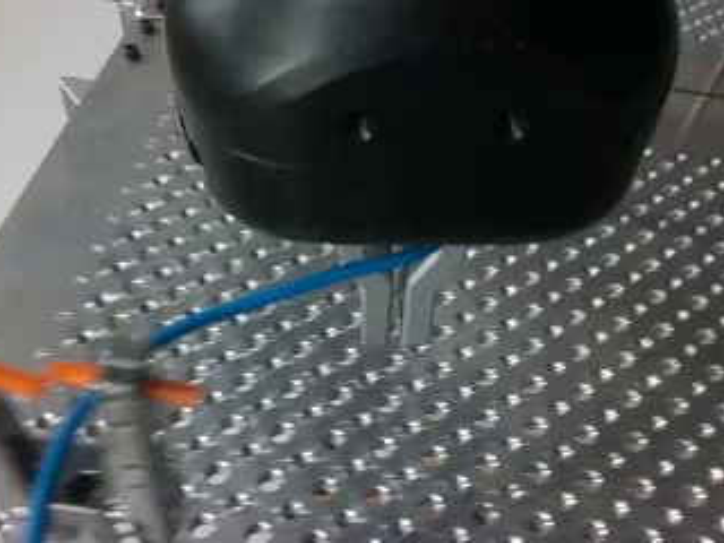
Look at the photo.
If I'm looking through this camera, how far away is point column 48, row 426?
A. 0.27 meters
B. 0.58 meters
C. 0.39 meters
A

Estimate how far point column 657, row 143 lies from point column 48, row 426 in the physical scene.
A. 1.99 meters
B. 0.63 meters
C. 0.36 meters
D. 1.12 meters
C

I wonder if point column 188, row 218 is further away from the camera than point column 657, row 143.
A. No
B. Yes
A

